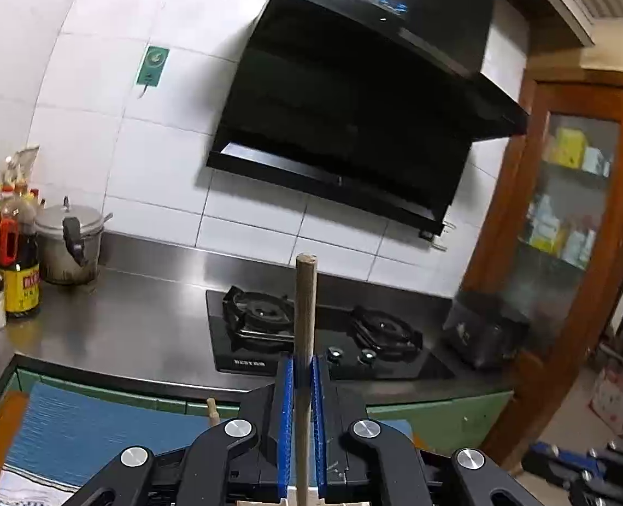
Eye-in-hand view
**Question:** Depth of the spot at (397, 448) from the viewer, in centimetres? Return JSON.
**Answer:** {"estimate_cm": 6.8}

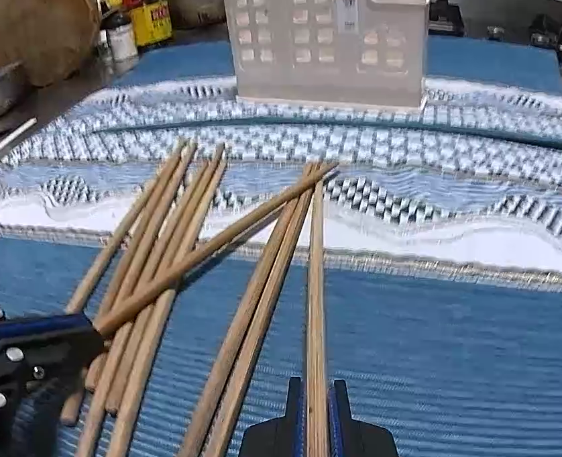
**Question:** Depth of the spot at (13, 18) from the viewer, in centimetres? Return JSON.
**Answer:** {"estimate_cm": 76.4}

